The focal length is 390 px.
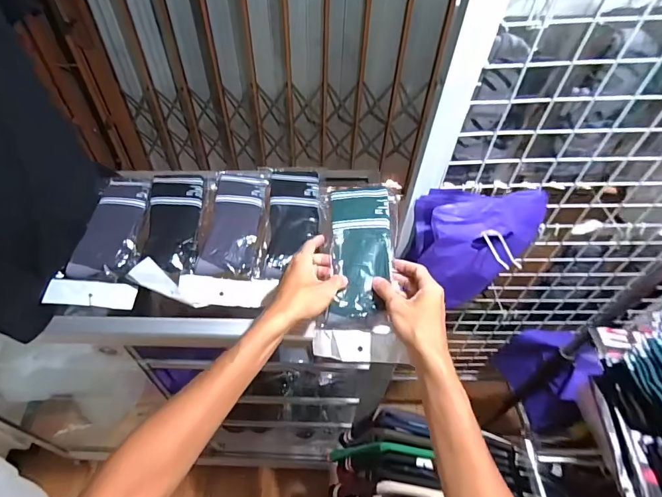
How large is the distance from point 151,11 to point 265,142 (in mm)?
753

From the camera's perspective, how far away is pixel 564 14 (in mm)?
465

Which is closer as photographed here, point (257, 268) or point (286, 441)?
point (257, 268)

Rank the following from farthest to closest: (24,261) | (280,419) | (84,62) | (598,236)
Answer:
1. (84,62)
2. (280,419)
3. (598,236)
4. (24,261)

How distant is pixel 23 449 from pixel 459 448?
5.005 feet

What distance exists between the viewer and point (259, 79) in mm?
1682

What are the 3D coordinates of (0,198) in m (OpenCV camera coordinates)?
(-0.495, -0.075, 0.534)

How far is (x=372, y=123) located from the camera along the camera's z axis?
6.220 ft

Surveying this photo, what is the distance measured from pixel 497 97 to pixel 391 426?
63.1 centimetres

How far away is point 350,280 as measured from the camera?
1.875ft

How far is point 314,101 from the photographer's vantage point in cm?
181.6

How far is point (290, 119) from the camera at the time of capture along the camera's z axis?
185.2 centimetres

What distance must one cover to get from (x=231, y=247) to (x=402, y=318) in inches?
11.95

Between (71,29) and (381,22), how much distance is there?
1.222m

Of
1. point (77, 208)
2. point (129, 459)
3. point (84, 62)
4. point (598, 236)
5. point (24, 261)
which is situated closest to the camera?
point (129, 459)

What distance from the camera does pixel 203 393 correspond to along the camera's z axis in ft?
1.334

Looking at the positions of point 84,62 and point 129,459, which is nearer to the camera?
point 129,459

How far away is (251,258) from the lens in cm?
64.6

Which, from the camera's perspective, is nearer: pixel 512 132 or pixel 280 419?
pixel 512 132

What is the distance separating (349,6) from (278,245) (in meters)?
1.300

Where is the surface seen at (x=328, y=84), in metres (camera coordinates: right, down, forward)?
(-0.020, -0.721, 1.694)

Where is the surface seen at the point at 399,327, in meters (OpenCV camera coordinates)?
(0.080, 0.095, 0.499)

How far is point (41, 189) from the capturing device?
1.866ft
